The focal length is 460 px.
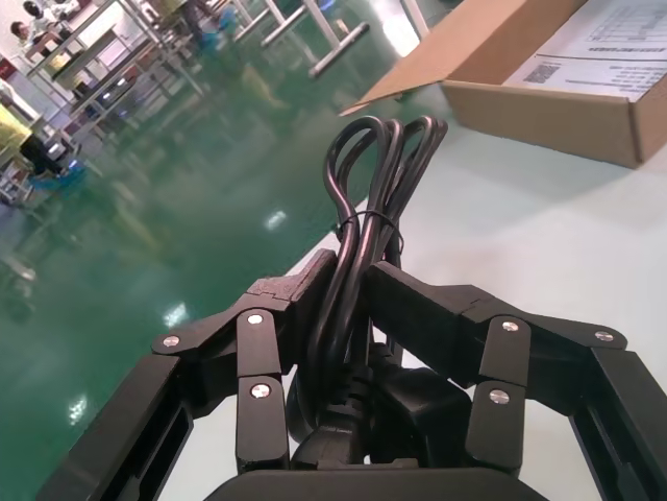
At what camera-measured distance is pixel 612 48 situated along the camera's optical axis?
1.328ft

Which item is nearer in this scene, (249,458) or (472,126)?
(249,458)

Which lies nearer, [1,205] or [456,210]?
[456,210]

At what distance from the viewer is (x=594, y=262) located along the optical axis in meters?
0.285

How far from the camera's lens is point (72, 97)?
5319 millimetres

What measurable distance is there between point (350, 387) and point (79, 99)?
6328 millimetres

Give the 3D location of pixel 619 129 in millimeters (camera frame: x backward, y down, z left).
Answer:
(-300, -78, -184)

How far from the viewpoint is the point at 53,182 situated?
5.129 metres

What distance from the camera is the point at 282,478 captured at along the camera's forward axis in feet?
0.238

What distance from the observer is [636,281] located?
0.264 m

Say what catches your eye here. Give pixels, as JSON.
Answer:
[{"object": "black cable", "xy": [379, 177]}]

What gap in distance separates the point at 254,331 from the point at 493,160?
0.339m

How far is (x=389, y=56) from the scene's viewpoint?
2571 millimetres

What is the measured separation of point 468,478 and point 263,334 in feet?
0.193

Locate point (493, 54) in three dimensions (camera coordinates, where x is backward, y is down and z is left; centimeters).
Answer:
(-46.6, -19.7, -16.1)

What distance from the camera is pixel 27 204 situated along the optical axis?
16.538ft

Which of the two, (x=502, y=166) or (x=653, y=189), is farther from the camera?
(x=502, y=166)

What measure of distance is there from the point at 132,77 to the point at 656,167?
240.49 inches
